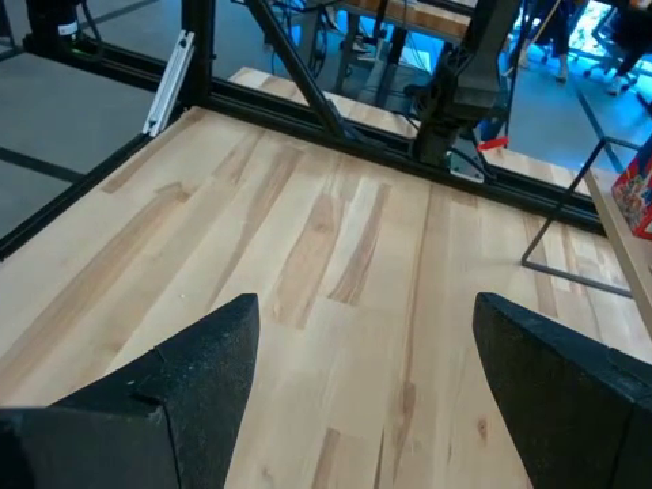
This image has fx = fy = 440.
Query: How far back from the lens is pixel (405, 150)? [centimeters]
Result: 67.6 cm
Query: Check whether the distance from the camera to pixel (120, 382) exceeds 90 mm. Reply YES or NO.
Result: NO
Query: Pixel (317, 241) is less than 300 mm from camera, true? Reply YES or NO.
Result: NO
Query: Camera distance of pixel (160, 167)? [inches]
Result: 21.5 in
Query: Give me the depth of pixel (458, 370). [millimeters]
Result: 411 mm
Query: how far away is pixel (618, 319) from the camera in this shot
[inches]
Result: 20.0 in
